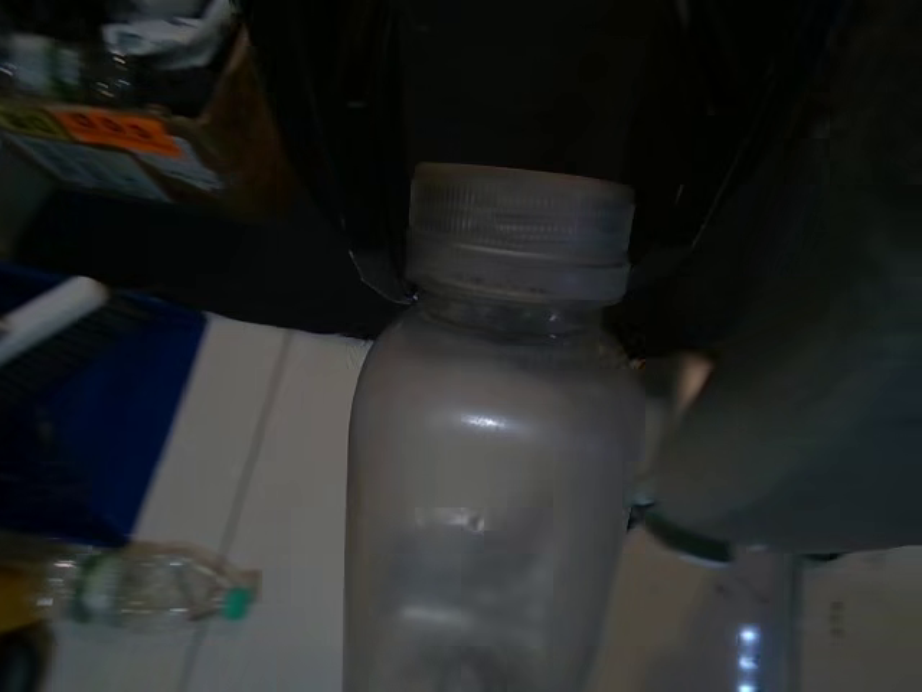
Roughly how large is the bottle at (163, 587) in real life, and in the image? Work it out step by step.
True span ≈ 16.8 cm
Endpoints: (41, 587), (254, 587)
Span in pixels = 254 - 41 = 213 px
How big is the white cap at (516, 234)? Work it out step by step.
True span ≈ 3.2 cm
Endpoints: (411, 225), (626, 245)
Span in pixels = √((626 - 411)² + (245 - 225)²) = 216 px
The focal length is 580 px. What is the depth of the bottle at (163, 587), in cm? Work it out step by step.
Depth = focal length · true span / span in pixels = 580 · 16.8 / 213 = 45.7 cm
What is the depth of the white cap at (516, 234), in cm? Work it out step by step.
Depth = focal length · true span / span in pixels = 580 · 3.2 / 216 = 8.6 cm
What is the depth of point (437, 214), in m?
0.09
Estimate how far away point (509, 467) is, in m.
0.09
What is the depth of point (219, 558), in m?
0.50
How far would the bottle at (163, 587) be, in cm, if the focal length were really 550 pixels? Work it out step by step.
Depth = focal length · true span / span in pixels = 550 · 16.8 / 213 = 43.4 cm
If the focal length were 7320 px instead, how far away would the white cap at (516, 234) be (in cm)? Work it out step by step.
Depth = focal length · true span / span in pixels = 7320 · 3.2 / 216 = 108.4 cm
